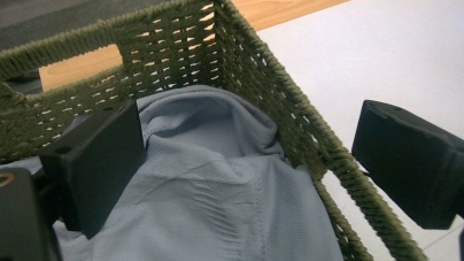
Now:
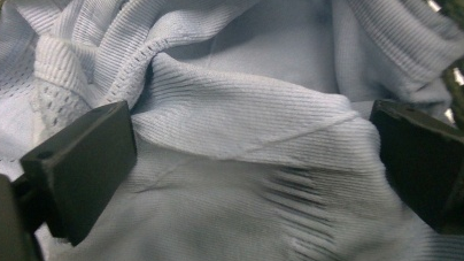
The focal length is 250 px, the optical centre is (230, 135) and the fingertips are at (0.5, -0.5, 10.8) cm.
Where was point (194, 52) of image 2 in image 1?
[169, 134]
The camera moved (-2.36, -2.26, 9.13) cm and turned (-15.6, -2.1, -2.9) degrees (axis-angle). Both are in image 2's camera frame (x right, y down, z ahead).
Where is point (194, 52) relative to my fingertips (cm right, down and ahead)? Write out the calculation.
Same point in image 1: (169, 134)
Lens distortion: small, but the shift is too small to rely on once the turn is undone
Estimated depth ≈ 10.5 cm
Right of the camera = (x - centre x) × depth / focal length = (194 - 230) × 10.5 / 250 = -1.5 cm
Down from the camera = (y - centre y) × depth / focal length = (52 - 135) × 10.5 / 250 = -3.5 cm
From the fingertips = (right, down, depth) - fingertips = (-1.5, -3.5, 10.5) - (0.5, -0.5, 10.8) = (-2.0, -3.0, -0.3) cm
Between the fingers? no
